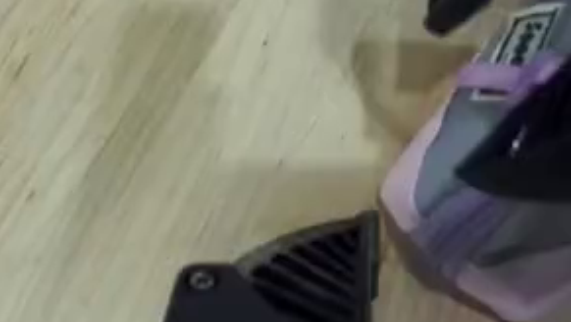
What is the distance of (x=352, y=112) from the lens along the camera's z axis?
0.27 metres

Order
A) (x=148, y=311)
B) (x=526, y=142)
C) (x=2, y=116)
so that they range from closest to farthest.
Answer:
(x=526, y=142) → (x=148, y=311) → (x=2, y=116)

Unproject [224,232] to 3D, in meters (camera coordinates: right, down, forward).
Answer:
(-0.020, 0.025, 0.248)

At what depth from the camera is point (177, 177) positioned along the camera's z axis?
25.6cm

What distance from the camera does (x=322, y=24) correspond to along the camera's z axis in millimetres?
288

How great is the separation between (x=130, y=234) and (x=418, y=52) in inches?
5.14

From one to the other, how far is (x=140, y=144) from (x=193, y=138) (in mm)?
18

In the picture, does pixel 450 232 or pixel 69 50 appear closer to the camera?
pixel 450 232

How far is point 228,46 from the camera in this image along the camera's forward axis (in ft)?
0.92

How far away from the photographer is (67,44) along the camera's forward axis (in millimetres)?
278

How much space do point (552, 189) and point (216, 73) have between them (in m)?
0.15

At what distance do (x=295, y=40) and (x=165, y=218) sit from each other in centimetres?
8.7

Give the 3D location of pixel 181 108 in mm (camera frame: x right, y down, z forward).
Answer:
(-37, -19, 268)

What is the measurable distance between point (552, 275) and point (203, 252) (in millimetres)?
116

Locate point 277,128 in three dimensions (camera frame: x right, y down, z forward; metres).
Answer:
(-0.002, -0.012, 0.266)

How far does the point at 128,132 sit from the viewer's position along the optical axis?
263 mm

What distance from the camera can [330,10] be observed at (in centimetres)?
29.1

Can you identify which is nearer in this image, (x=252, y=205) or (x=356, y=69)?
(x=252, y=205)

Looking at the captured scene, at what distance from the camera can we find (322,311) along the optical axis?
0.16 m

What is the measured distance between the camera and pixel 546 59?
196 millimetres

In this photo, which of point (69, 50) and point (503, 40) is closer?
point (503, 40)

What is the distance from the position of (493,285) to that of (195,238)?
0.330ft

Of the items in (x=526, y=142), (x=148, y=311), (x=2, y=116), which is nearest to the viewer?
(x=526, y=142)
